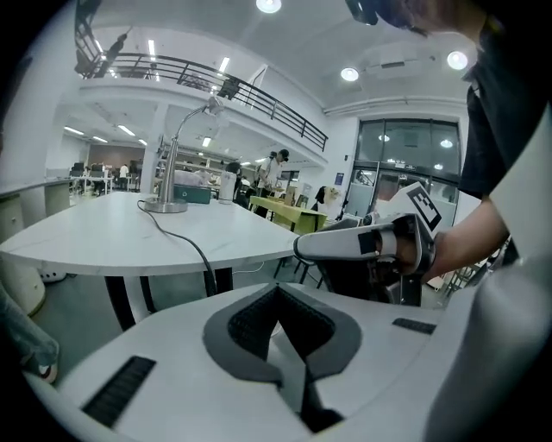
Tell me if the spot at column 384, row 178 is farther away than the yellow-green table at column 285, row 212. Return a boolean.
True

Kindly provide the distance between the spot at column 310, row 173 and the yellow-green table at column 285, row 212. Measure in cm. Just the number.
417.0

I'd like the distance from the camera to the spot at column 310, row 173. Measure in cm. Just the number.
497.3

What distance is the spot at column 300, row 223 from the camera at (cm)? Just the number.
185.8

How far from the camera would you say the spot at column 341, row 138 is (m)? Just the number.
3.879

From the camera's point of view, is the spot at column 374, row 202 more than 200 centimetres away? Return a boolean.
True

